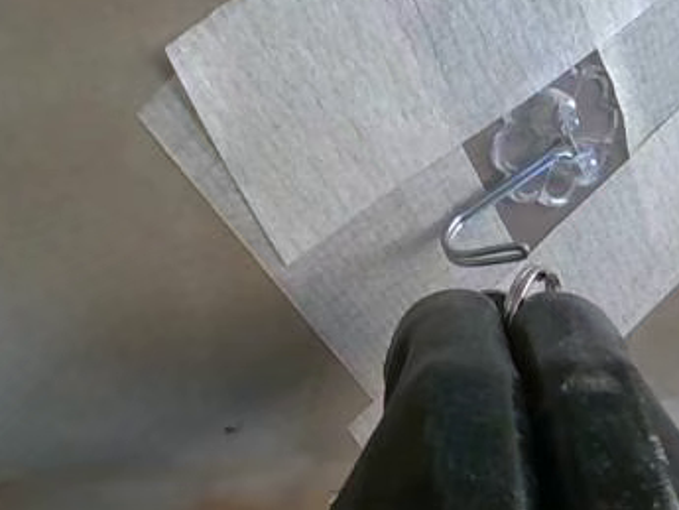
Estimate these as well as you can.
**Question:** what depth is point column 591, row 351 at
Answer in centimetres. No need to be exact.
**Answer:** The estimated depth of point column 591, row 351 from the camera is 7 cm.

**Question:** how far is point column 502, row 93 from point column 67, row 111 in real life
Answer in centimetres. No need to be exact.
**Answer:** Going straight from point column 67, row 111 to point column 502, row 93 covers 6 cm.

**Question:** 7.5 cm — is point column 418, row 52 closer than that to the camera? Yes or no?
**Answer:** No.

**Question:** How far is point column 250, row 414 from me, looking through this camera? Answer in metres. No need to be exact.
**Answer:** The distance from the camera to point column 250, row 414 is 0.12 m.

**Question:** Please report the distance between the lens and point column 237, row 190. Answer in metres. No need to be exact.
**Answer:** Measured from the camera, point column 237, row 190 is 0.11 m away.

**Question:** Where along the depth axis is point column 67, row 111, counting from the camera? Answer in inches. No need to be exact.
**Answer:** From the viewpoint of this photo, point column 67, row 111 is 4 in away.

